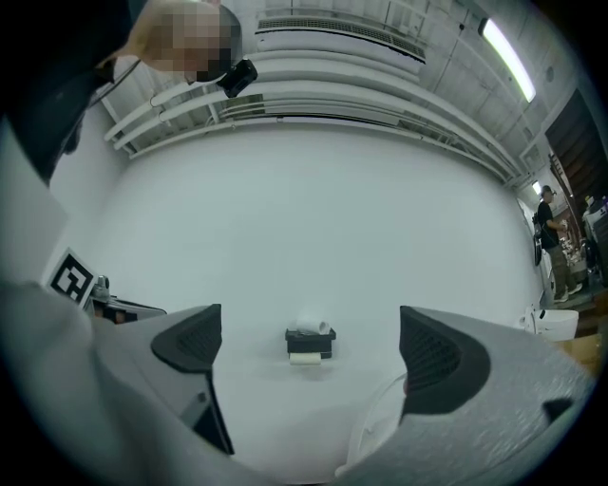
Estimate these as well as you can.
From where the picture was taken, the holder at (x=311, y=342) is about 43.8 centimeters away.
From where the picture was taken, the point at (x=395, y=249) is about 64.2 centimeters away.
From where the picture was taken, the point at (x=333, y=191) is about 76.9 centimeters away.
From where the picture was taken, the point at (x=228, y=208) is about 71.9 centimeters away.
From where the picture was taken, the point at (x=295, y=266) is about 60.4 centimeters away.
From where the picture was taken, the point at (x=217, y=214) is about 70.3 centimeters away.
